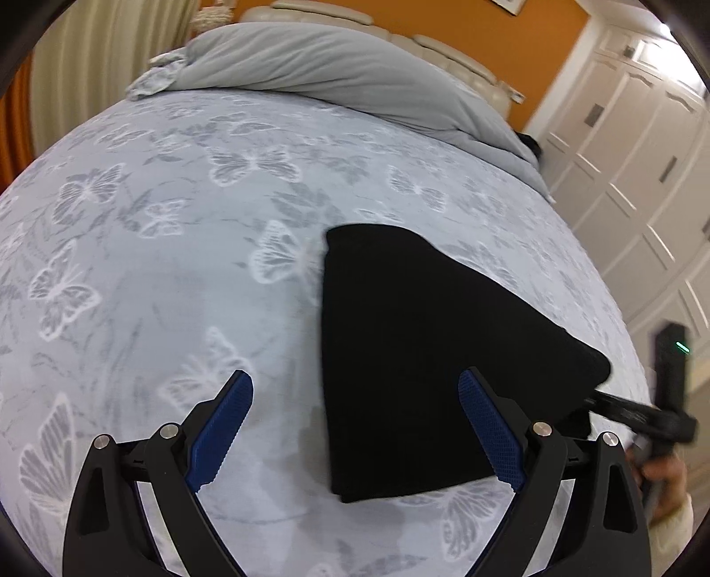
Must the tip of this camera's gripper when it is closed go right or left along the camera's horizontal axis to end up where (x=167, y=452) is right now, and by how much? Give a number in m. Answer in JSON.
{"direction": "left", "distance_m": 0.053}

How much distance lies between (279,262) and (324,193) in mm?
153

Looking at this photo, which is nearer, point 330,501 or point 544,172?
point 330,501

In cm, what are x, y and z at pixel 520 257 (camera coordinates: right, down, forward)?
(32.2, -8.0, 47.0)

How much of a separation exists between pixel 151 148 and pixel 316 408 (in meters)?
0.471

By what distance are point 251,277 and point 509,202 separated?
744 mm

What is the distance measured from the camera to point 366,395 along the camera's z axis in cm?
17.1

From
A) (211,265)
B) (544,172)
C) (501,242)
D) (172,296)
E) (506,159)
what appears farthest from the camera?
(544,172)

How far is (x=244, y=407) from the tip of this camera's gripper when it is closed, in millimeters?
56

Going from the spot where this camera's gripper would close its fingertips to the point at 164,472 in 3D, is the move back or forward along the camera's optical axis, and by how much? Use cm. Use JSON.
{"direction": "back", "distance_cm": 8.3}

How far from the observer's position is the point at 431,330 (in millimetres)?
206

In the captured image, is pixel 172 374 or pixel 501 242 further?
pixel 501 242

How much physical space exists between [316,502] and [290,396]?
0.081m

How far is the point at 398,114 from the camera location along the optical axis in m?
0.732

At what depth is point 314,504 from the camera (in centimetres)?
14.7

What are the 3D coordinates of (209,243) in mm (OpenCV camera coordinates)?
(-147, -55, 245)

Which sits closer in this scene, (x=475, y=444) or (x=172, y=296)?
(x=475, y=444)

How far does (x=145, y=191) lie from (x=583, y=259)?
1.146m

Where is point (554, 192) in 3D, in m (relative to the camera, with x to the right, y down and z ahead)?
(1.459, -0.780, 1.531)

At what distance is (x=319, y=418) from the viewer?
7.37 inches

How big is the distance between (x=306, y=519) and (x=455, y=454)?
108 mm

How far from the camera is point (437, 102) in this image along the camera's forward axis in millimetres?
707

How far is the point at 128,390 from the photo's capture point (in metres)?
0.141

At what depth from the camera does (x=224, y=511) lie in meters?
0.122

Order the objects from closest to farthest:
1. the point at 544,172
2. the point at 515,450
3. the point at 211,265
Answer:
the point at 515,450, the point at 211,265, the point at 544,172

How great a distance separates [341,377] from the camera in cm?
18.1

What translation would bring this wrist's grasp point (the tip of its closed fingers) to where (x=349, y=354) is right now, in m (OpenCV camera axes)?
(-0.005, 0.005, 0.060)
